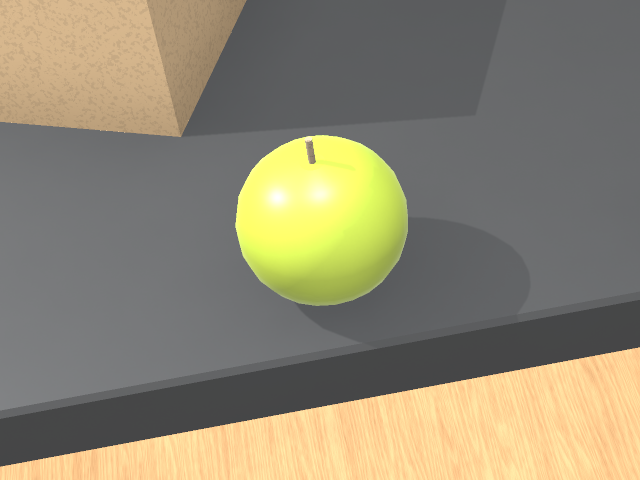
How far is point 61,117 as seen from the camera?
0.579 meters

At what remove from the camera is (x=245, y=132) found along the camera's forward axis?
56.6cm

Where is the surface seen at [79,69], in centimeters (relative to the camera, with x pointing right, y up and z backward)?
(-9.7, 6.9, -55.6)

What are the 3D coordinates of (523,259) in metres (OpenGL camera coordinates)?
(0.073, -0.007, -0.498)

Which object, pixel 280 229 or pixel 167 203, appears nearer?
pixel 280 229

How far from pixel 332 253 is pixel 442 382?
74 millimetres

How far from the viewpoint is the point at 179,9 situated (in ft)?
1.817

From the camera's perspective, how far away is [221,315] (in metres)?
0.496

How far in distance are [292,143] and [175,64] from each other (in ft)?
0.323

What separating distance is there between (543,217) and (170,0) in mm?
169

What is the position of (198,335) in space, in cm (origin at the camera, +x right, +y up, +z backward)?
(-4.3, -3.4, -49.1)

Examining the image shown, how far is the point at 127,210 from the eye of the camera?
54.1cm

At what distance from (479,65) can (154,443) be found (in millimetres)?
798

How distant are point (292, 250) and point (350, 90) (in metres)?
0.138

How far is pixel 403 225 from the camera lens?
47.3 centimetres

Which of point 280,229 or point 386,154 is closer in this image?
point 280,229

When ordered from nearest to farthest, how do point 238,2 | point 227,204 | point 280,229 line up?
point 280,229
point 227,204
point 238,2

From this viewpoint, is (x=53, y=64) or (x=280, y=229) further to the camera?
(x=53, y=64)

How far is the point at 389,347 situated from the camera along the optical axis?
0.480 metres

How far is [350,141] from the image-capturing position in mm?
478

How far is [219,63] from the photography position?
1.970 ft

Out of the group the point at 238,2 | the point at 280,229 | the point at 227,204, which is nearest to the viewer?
the point at 280,229

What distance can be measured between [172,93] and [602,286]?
0.189m
